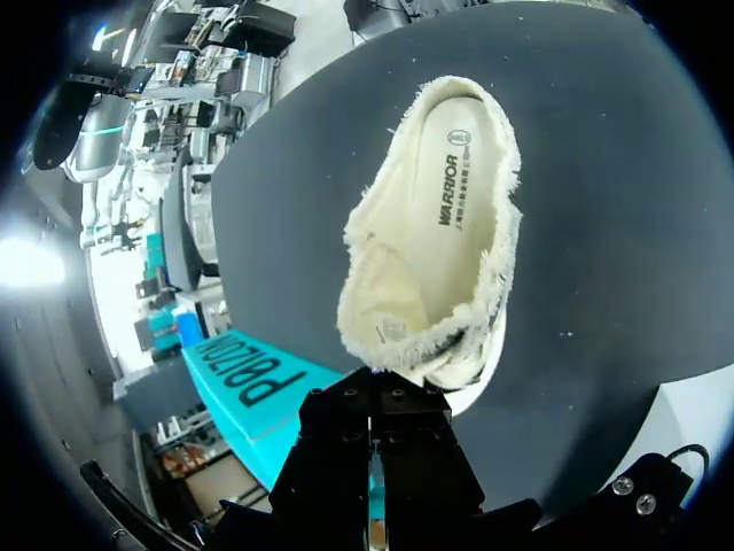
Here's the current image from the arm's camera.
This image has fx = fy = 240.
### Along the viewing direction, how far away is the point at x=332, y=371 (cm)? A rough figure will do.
approx. 32 centimetres

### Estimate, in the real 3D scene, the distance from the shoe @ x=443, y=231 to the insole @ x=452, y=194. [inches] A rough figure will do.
approx. 1 inch

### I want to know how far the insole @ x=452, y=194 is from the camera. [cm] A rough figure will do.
approx. 15 centimetres

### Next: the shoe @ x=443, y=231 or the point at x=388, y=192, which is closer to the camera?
the point at x=388, y=192

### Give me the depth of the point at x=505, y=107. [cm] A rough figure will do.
approx. 13 centimetres

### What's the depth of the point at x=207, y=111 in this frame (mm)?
approx. 1352 millimetres

